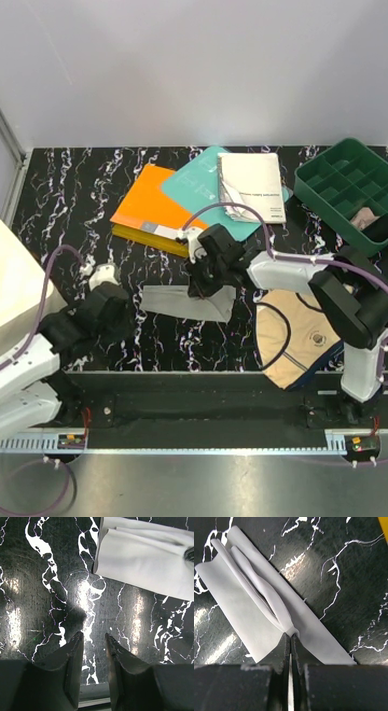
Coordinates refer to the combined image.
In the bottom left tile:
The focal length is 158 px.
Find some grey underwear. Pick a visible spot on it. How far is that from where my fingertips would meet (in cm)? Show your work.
Where the fingertips would meet: pixel (95, 635), depth ≈ 14.9 cm
Grey underwear: pixel (149, 561), depth ≈ 20.4 cm
Ahead = object depth - fingertip depth = 20.4 - 14.9 = 5.5 cm
Right of the fingertips ≈ 7.0 cm
Down from the fingertips ≈ -8.9 cm
Total distance = sqrt(ahead^2 + right^2 + down^2) = sqrt(5.5^2 + 7.0^2 + (-8.9)^2) = 12.6 cm
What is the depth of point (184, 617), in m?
0.24
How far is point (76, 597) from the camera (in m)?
0.19
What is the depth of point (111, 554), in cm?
18.9
